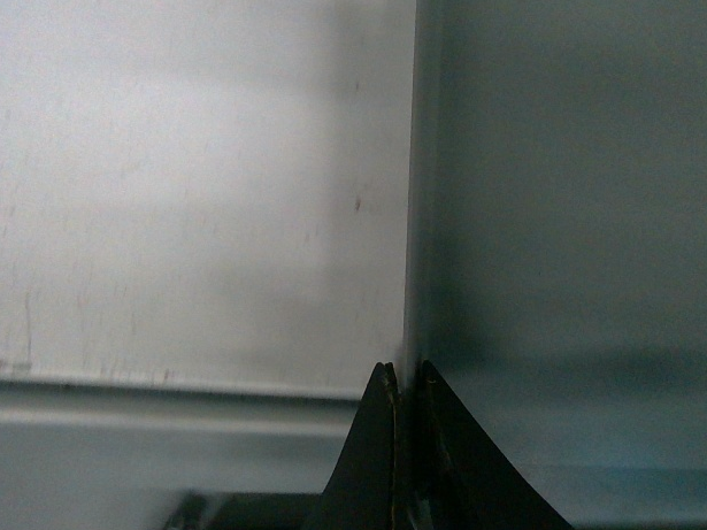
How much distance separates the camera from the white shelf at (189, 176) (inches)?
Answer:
around 4.0 inches
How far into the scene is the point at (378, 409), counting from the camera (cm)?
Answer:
around 7.9 centimetres
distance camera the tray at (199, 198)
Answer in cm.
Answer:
around 10.2 centimetres
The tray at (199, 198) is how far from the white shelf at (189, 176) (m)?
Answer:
around 0.005 metres
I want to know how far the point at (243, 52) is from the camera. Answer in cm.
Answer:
around 10.6 centimetres
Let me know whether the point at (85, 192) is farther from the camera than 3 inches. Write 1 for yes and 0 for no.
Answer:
1
